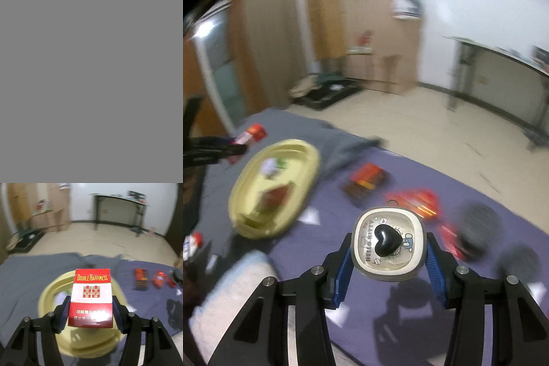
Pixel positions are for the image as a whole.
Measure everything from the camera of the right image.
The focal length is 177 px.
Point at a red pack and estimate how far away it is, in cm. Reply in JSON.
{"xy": [253, 132], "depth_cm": 23.8}
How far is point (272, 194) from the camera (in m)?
0.324
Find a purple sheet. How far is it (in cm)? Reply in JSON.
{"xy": [429, 323], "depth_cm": 19.9}
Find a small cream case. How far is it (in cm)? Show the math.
Pixel: (389, 244)
Edge pixels: (351, 240), (426, 247)
Size in the image = sqrt((426 - 351)^2 + (247 - 240)^2) = 75 px
True size ≈ 4.6 cm
Distance from the camera = focal length * true size / size in the image = 177 * 4.6 / 75 = 10.9 cm
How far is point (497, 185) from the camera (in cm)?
82.8
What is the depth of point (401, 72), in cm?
129.5
